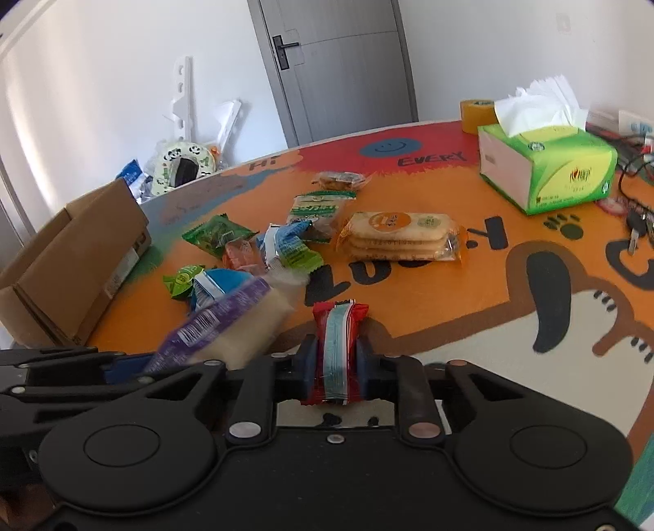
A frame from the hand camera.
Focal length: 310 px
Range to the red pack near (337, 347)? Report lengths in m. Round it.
About 0.12 m
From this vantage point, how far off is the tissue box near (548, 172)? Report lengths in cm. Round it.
About 20 cm
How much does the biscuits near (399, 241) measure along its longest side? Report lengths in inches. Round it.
About 3 in
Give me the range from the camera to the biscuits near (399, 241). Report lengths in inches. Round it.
About 8 in
